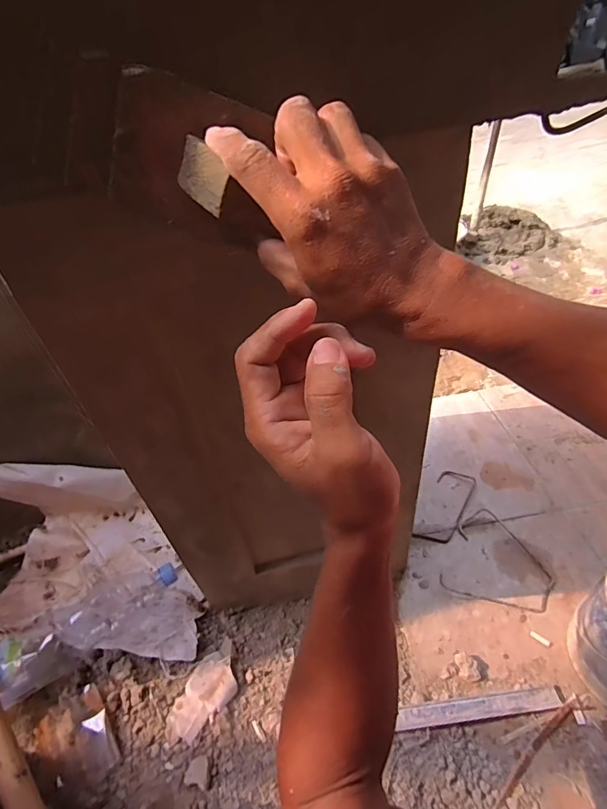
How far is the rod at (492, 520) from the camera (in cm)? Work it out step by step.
Endpoints: (440, 573), (549, 596)
Physical size ≈ 21.1 cm
Size in pixels = sqrt((549 - 440)^2 + (596 - 573)^2) = 111 px
Focal length ≈ 440 px
Distance from the camera = focal length * physical size / size in pixels = 440 * 21.1 / 111 = 83.6 cm
